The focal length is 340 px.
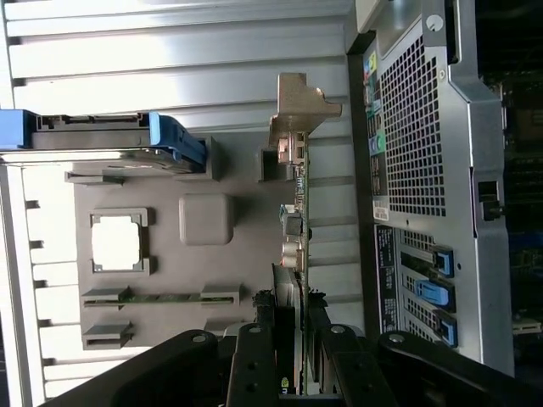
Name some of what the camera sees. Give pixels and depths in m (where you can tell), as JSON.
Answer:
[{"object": "grey tray", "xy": [169, 259], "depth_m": 0.326}, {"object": "bench", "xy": [169, 75], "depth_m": 0.327}, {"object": "open computer case", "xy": [417, 144], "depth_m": 0.220}, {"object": "gpu", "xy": [298, 212]}]

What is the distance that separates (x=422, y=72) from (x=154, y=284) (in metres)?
0.288

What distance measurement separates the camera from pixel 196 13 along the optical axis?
325 mm

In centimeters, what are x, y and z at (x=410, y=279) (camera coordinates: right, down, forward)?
(12.3, 6.4, 29.4)

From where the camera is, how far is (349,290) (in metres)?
0.335

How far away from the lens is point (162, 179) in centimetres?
32.4

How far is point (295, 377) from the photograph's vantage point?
0.424 feet

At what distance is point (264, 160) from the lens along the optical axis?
29.2cm

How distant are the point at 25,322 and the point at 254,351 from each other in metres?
0.351

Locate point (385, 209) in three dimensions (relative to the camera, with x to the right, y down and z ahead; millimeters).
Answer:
(98, 1, 285)

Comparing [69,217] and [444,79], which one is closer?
[444,79]

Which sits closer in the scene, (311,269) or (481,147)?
(481,147)

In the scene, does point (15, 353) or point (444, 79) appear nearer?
point (444, 79)

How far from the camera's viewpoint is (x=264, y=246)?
0.328 m

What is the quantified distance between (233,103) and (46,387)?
0.347 meters

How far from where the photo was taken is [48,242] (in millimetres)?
331

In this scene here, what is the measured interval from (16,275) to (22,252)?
0.079 ft

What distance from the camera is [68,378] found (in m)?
0.339
